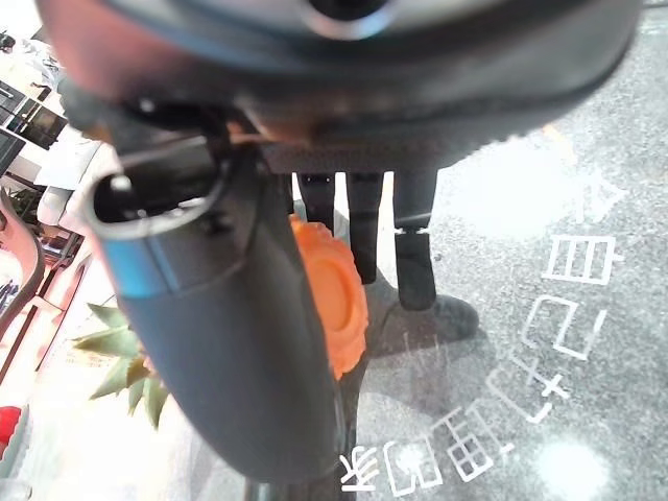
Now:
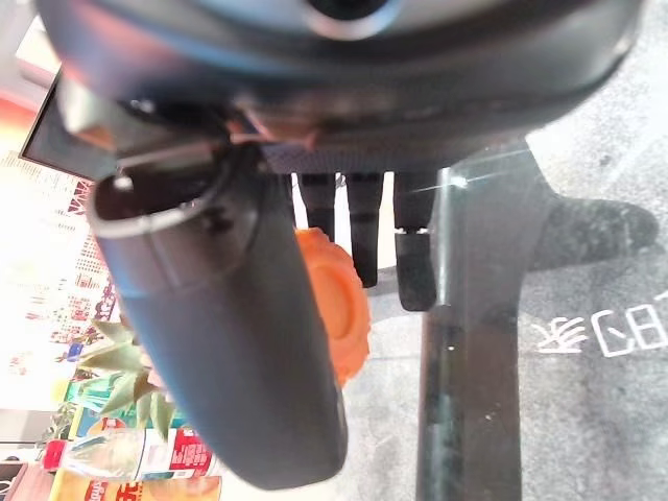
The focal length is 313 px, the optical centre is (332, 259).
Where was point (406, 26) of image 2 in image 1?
on the gripper
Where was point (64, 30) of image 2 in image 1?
on the gripper
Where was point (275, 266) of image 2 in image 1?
on the gripper
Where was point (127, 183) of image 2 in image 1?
on the gripper
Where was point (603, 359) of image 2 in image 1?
[393, 498]
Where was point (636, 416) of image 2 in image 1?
out of view
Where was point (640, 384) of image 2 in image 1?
out of view
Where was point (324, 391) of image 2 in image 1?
on the gripper
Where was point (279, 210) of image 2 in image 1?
on the gripper
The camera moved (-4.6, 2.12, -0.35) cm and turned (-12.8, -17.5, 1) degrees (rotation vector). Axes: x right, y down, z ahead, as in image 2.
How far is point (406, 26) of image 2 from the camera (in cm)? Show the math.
In image 1: it moves with the camera, so can't triangulate
Depth by eye ≈ 4.1 cm
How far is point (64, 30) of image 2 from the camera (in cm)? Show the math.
In image 1: it moves with the camera, so can't triangulate
Depth by eye ≈ 4.1 cm
